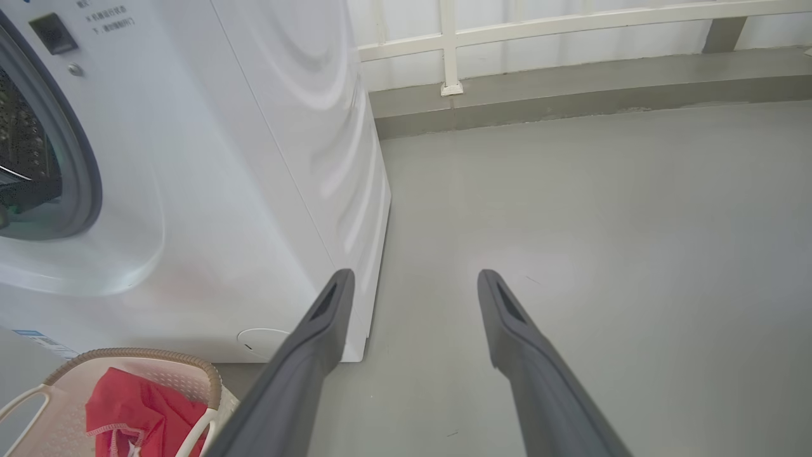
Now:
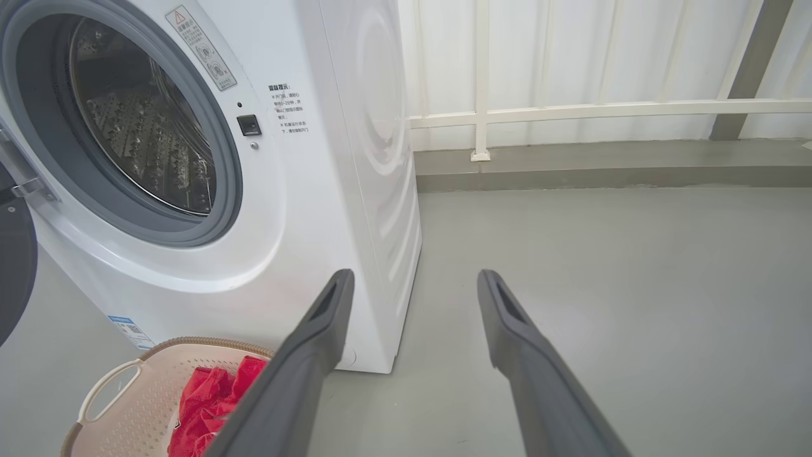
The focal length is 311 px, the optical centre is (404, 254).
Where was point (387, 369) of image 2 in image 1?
[358, 357]
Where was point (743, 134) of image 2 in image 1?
[740, 45]
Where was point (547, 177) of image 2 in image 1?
[528, 108]
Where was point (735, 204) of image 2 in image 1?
[736, 124]
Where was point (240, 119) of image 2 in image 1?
[36, 25]
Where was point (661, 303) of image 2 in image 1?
[668, 243]
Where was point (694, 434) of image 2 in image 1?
[719, 396]
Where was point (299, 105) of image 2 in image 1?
out of view
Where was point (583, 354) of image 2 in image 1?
[586, 312]
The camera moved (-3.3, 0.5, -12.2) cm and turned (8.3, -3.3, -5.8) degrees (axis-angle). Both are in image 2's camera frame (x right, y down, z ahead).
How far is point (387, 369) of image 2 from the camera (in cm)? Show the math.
In image 1: (358, 357)
Lens distortion: small
With the camera's turn undone = (358, 357) rotated by (-8.3, 3.3, 5.8) degrees = (361, 404)
Shift in y = 404 − 369 = 35 px
Pixels from centre = 404 − 254 = 150 px
Depth = (focal length × move down − pixels from centre × move ahead) / shift = (311 × 0.5 − 150 × (-12.2)) / 35 = (155.5 − (-1830)) / 35 = 1985.5 / 35 = 56.7 cm
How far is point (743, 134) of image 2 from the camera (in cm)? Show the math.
In image 1: (740, 45)
Lens distortion: too large to triangulate
Depth ≈ 106.0 cm
